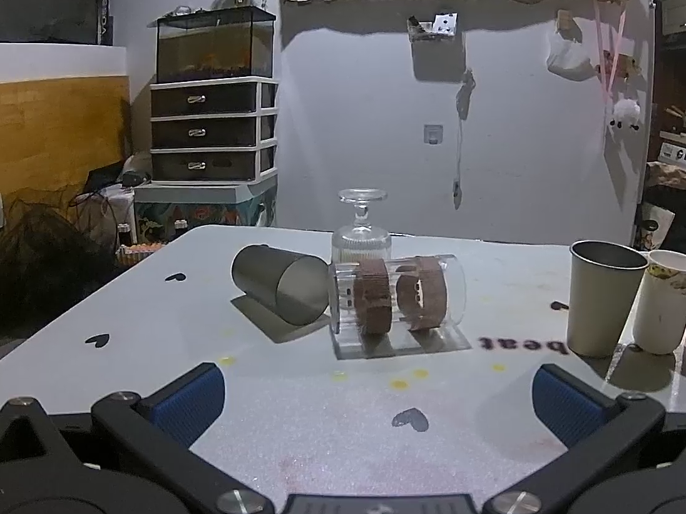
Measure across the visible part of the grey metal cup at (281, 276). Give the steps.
Physical size ≈ 6.4 cm
Edges: (274, 312), (287, 251)
Apparent size = √((287 − 274)² + (312 − 251)²) = 62 px
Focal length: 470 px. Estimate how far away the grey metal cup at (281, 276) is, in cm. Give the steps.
Depth = focal length × physical size ÷ apparent size = 470 × 6.4 ÷ 62 = 48.5 cm
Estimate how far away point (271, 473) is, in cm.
28.5
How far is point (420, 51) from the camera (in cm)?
122.5
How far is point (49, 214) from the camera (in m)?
0.820
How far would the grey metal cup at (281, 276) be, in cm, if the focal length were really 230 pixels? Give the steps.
Depth = focal length × physical size ÷ apparent size = 230 × 6.4 ÷ 62 = 23.7 cm
